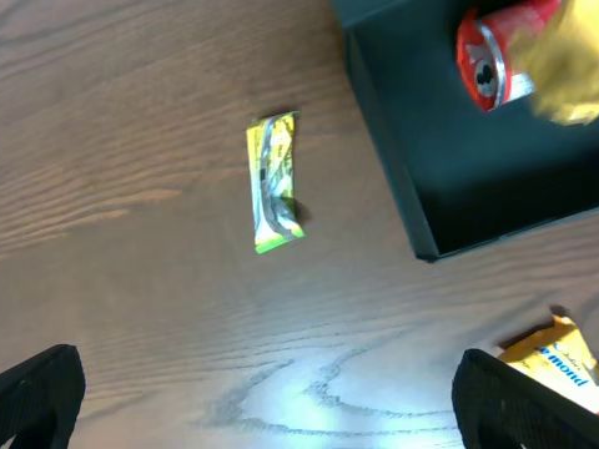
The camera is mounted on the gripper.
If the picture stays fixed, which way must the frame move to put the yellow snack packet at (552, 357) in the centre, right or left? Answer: Right.
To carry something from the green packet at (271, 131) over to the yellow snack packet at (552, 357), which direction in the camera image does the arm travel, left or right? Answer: Right.
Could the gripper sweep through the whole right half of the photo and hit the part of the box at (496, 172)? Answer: Yes.
